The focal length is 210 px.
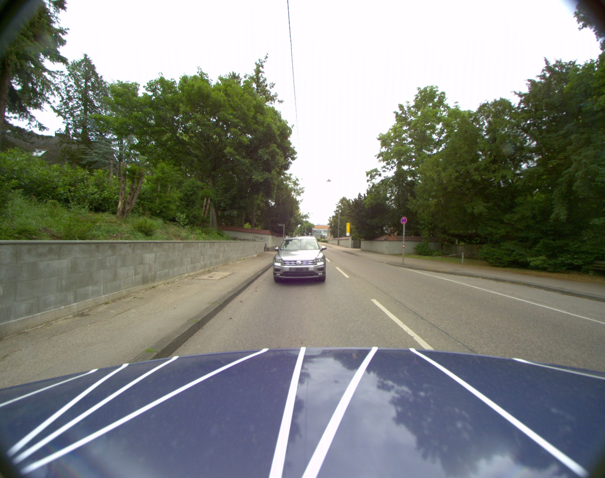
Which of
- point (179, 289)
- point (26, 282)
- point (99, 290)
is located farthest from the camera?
point (179, 289)

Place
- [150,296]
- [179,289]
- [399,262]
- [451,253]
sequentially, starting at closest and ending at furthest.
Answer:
1. [150,296]
2. [179,289]
3. [399,262]
4. [451,253]

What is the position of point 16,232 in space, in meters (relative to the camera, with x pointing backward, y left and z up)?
(-4.19, 5.67, 0.17)

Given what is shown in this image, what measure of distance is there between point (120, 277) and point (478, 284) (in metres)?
11.6

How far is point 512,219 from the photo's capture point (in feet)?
37.6

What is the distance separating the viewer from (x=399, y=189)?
73.5ft

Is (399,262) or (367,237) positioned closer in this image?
(399,262)

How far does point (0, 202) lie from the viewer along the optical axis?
4313 mm

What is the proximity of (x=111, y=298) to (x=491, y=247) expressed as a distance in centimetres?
1747

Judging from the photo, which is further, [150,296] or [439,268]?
[439,268]

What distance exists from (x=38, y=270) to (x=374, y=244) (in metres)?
25.8

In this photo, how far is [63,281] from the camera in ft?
11.3

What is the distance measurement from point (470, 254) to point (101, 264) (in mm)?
23712

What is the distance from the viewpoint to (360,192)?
87.9 ft

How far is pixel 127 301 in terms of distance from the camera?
4712mm

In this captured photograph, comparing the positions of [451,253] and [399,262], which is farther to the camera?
[451,253]

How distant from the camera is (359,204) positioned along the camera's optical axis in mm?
26523

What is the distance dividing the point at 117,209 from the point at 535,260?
18.7 m

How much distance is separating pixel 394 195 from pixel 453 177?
1060 cm

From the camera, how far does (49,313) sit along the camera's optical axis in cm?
327

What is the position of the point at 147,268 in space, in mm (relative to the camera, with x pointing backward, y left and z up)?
(-5313, 3900, -689)

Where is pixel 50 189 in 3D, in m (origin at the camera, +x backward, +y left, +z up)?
(-6.38, 7.62, 1.56)

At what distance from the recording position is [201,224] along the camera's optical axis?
45.6 ft
